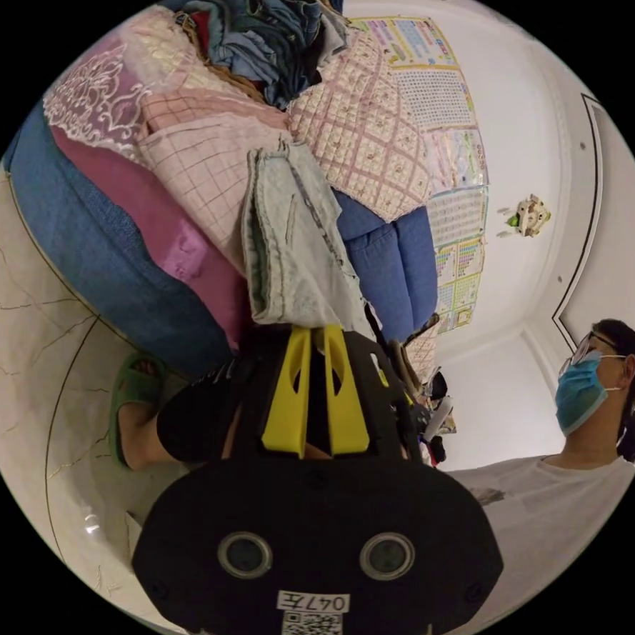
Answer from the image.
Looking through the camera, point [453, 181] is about 1.56 m away.
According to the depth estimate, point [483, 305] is 2.94 m from the camera.
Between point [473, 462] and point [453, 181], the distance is 4.38 m.
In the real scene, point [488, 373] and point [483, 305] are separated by 1.57 m, point to point.
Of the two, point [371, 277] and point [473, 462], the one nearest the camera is point [371, 277].
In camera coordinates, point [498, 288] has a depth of 2.65 m.
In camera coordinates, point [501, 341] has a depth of 3.48 m.
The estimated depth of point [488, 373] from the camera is 3.25 m.
